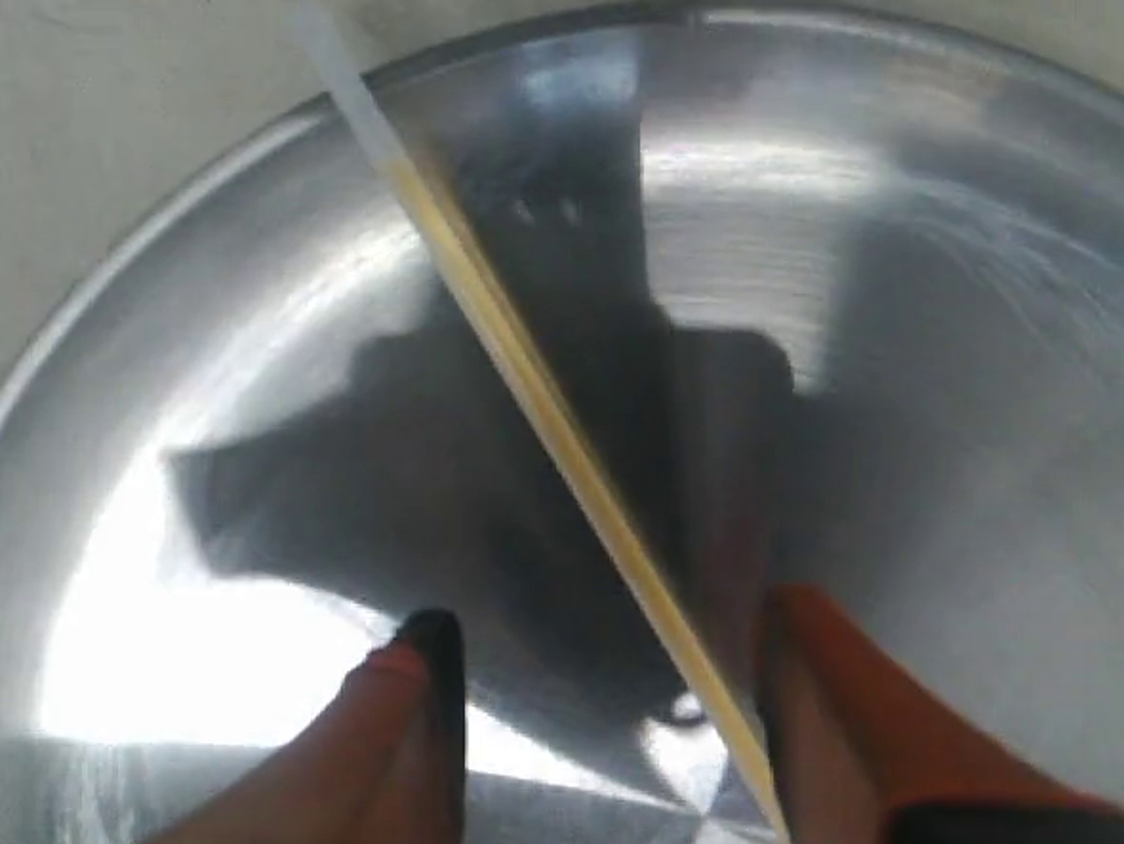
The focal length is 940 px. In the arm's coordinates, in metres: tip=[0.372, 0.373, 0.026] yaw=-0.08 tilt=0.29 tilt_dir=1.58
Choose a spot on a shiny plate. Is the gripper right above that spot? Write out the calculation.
Shiny plate: at (953, 286)
Spot straight below the gripper: (617, 609)
Error right in the image ≈ 0.053 m
Error up in the image ≈ 0.053 m
Image right, in the arm's axes = (cos(yaw), sin(yaw)) = (cos(-0.08), sin(-0.08)) = (0.997, -0.080)
Image up, in the arm's axes = (-sin(yaw), cos(yaw)) = (0.080, 0.997)
Move = error right × image right + error up × image up = 0.053 × (0.997, -0.080) + 0.053 × (0.080, 0.997) = (0.057, 0.049) m
Goal = tip + move = (0.372, 0.373) + (0.057, 0.049) = (0.429, 0.422) m
Distance to move = √(0.057² + 0.049²) = 0.075 m
Lined up (within 0.02 m)? 0.075 ≥ 0.02, so no
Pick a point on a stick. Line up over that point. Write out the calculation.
Stick: at (517, 364)
Spot straight below the gripper: (617, 609)
Error right in the image ≈ -0.017 m
Error up in the image ≈ 0.040 m
Image right, in the arm's axes = (cos(yaw), sin(yaw)) = (cos(-0.08), sin(-0.08)) = (0.997, -0.080)
Image up, in the arm's axes = (-sin(yaw), cos(yaw)) = (0.080, 0.997)
Move = error right × image right + error up × image up = -0.017 × (0.997, -0.080) + 0.040 × (0.080, 0.997) = (-0.014, 0.041) m
Goal = tip + move = (0.372, 0.373) + (-0.014, 0.041) = (0.358, 0.414) m
Distance to move = √((-0.014)² + 0.041²) = 0.043 m
Lined up before moving (within 0.02 m)? 0.043 ≥ 0.02, so no
